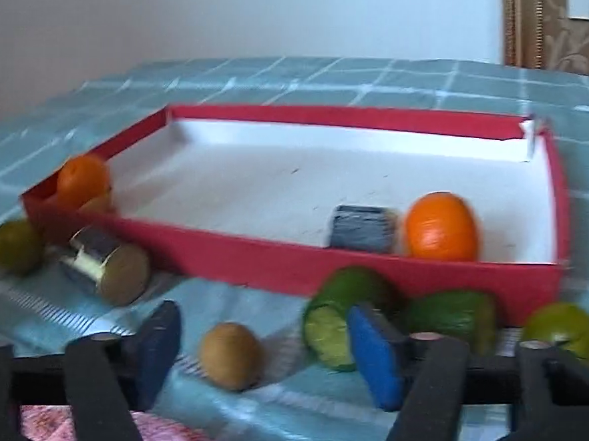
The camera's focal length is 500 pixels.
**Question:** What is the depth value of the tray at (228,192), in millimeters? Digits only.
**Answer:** 342

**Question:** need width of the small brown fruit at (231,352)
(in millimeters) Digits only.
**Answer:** 25

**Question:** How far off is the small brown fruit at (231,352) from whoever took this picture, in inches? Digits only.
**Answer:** 7.1

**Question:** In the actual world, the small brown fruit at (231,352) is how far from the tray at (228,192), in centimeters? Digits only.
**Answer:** 17.3

